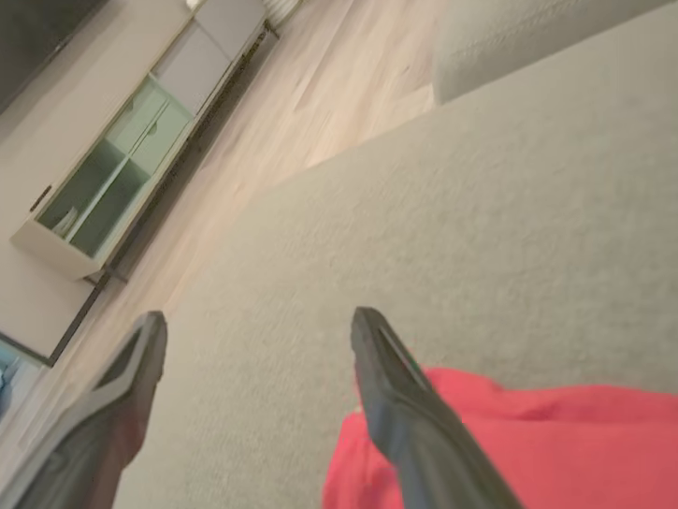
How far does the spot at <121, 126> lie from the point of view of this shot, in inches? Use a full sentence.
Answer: The range from the camera to the spot at <121, 126> is 85 inches.
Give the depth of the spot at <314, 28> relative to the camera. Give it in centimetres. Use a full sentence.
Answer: The distance between the lens and the spot at <314, 28> is 259 centimetres.
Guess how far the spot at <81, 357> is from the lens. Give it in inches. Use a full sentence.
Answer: Along the camera's viewing axis, the spot at <81, 357> is 70 inches out.
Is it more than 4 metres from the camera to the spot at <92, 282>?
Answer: no
